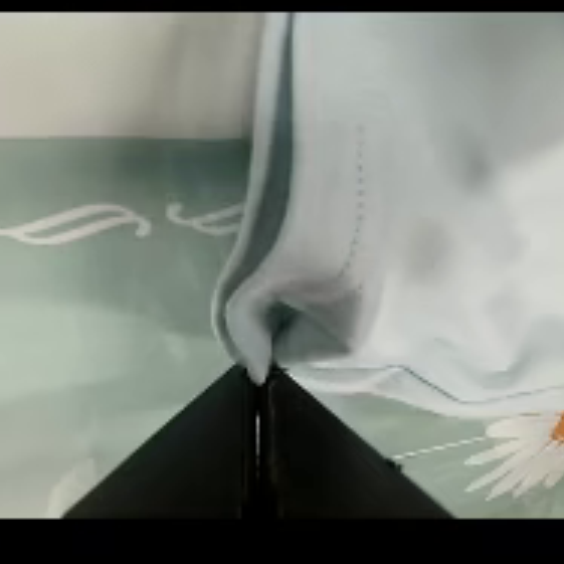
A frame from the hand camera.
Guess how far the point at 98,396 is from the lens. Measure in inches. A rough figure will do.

Its depth is about 7 inches.

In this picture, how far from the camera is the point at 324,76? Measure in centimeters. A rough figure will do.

That's 14 centimeters.

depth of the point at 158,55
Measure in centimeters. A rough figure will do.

Roughly 13 centimeters from the viewpoint.

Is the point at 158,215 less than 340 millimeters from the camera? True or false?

true

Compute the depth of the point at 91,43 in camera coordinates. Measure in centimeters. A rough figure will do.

Roughly 12 centimeters.

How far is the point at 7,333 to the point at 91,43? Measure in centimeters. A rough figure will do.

7 centimeters

